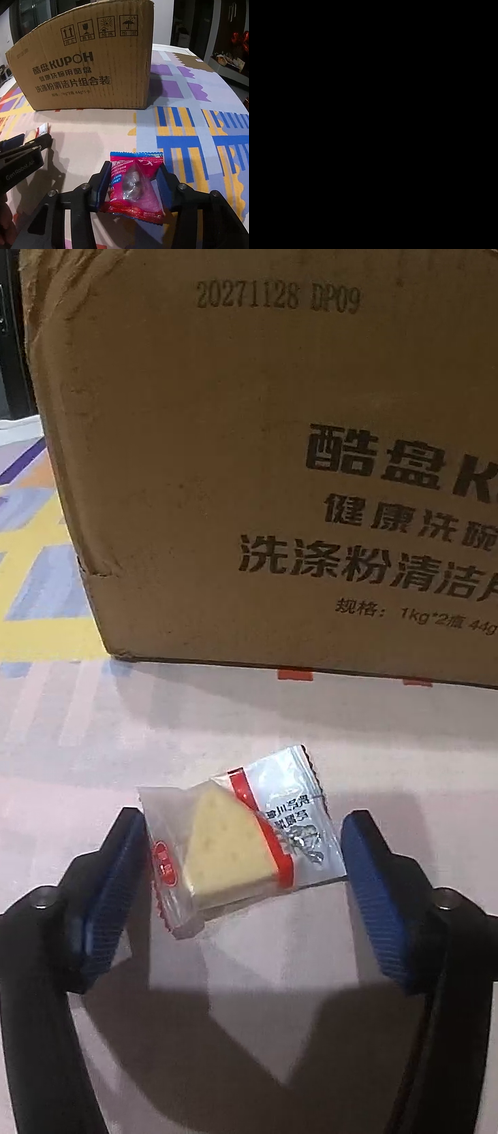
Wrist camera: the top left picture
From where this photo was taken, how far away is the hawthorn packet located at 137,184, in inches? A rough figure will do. 3 inches
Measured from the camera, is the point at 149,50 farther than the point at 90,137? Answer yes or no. No
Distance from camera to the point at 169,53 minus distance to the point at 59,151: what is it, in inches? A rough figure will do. 9 inches
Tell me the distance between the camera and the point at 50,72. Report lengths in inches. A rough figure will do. 5 inches
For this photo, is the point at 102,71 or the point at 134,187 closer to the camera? The point at 134,187
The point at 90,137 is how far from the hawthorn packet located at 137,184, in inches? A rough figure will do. 4 inches
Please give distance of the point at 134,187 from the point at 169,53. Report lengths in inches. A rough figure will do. 18 inches
